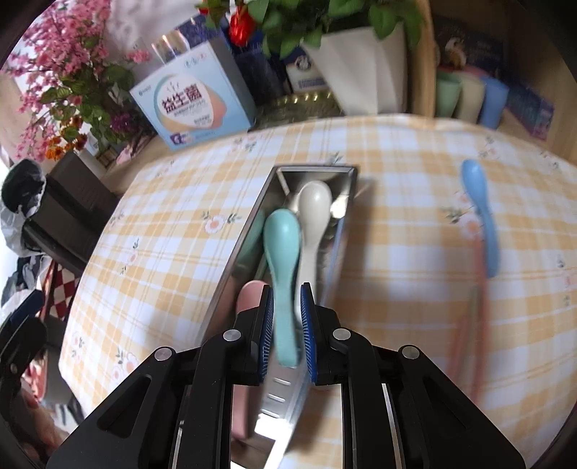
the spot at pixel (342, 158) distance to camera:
28.0 centimetres
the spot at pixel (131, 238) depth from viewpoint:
33.7 centimetres
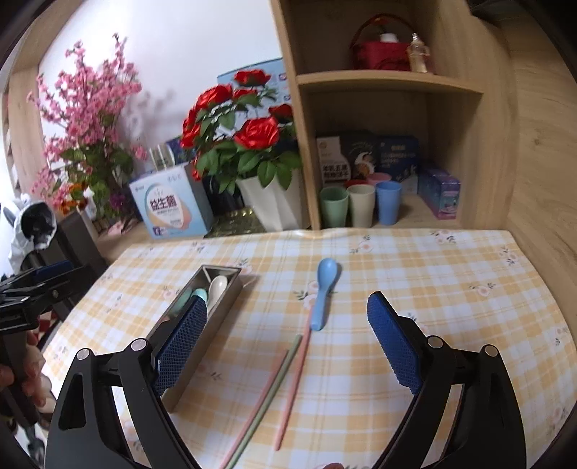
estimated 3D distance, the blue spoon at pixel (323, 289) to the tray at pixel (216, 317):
17.8 centimetres
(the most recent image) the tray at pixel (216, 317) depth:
32.6 centimetres
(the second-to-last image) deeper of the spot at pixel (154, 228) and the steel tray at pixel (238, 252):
the spot at pixel (154, 228)
